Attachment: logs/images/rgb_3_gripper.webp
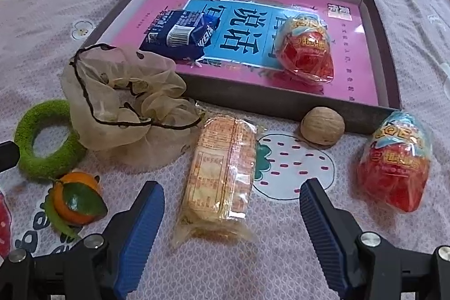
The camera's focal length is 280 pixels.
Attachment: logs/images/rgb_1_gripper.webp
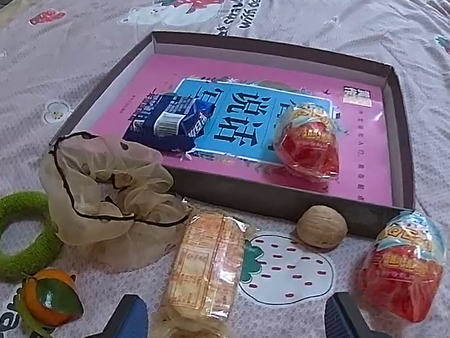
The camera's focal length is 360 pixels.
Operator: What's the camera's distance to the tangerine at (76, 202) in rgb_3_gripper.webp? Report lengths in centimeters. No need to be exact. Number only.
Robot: 15
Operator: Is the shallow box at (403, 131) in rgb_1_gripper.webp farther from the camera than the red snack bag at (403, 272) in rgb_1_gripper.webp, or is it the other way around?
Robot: shallow box
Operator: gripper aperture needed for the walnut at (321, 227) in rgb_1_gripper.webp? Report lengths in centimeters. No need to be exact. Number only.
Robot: 3
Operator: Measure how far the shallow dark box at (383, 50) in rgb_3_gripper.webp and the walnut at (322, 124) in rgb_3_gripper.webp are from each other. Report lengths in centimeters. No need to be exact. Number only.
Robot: 13
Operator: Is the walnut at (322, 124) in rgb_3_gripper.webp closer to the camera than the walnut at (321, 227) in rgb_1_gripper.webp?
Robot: Yes
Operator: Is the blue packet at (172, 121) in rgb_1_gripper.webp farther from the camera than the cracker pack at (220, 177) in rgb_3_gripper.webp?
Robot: Yes
